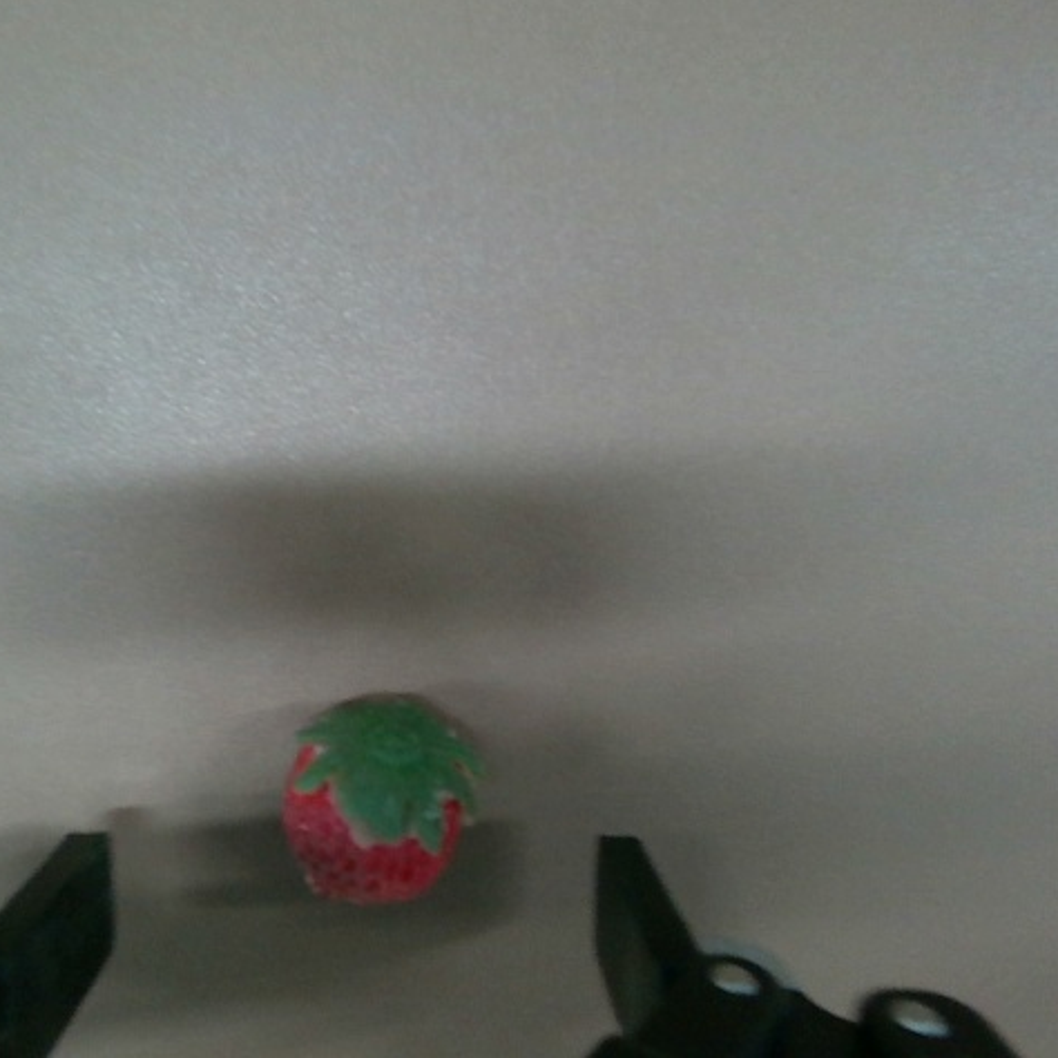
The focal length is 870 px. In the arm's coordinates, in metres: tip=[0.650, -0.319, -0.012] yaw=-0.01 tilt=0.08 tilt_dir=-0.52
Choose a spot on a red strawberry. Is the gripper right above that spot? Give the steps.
Red strawberry: at (380, 800)
Where the gripper would land: (354, 859)
Error right in the picture ≈ 0.005 m
Error up in the picture ≈ 0.022 m
Picture right, in the arm's axes = (cos(yaw), sin(yaw)) = (cos(-0.01), sin(-0.01)) = (1.000, -0.010)
Picture up, in the arm's axes = (-sin(yaw), cos(yaw)) = (0.010, 1.000)
Move = error right × picture right + error up × picture up = 0.005 × (1.000, -0.010) + 0.022 × (0.010, 1.000) = (0.005, 0.022) m
New position = tip + move = (0.650, -0.319) + (0.005, 0.022) = (0.655, -0.297) m
Length of the move = √(0.005² + 0.022²) = 0.023 m
Lined up (within 0.02 m)? 0.023 ≥ 0.02, so no
